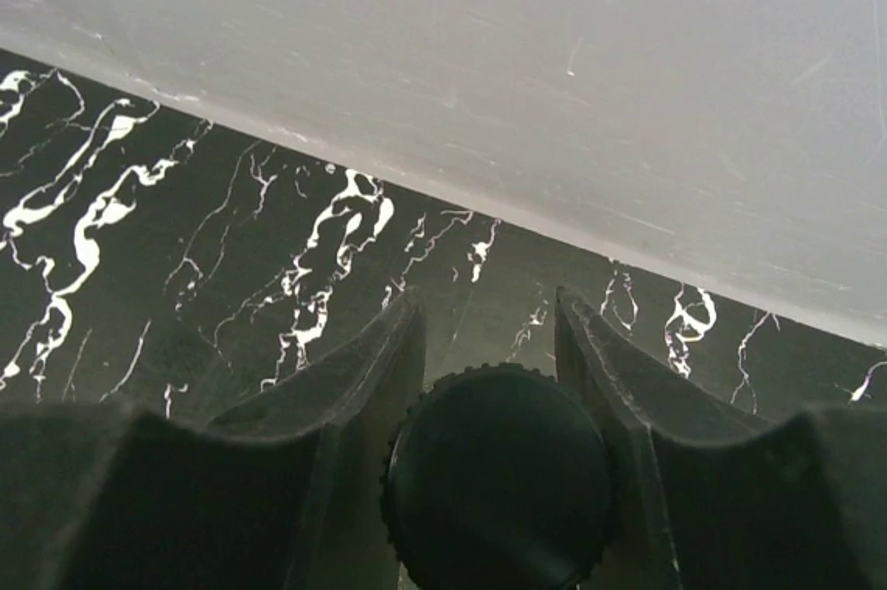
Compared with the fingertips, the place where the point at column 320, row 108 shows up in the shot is higher.
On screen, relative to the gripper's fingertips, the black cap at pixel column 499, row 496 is lower.
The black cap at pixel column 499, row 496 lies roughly 70 millimetres from the fingertips.
